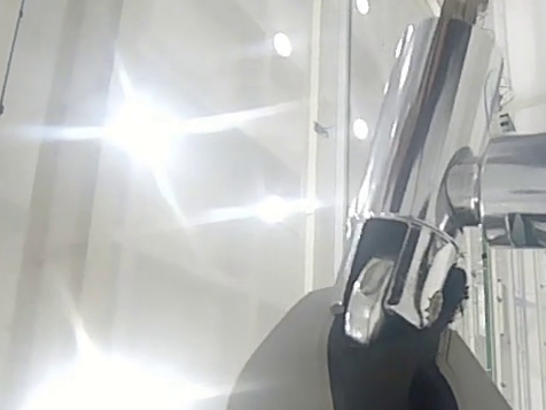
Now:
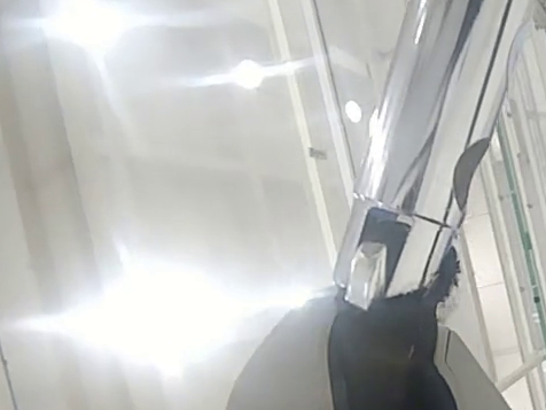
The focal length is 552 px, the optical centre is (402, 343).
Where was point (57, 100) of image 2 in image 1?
[92, 191]
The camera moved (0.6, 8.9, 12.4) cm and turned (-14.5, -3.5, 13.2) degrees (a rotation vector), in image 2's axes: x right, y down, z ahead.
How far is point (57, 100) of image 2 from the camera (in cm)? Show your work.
Same point in image 1: (92, 191)
Lens distortion: too large to triangulate
Depth by eye ≈ 369.7 cm
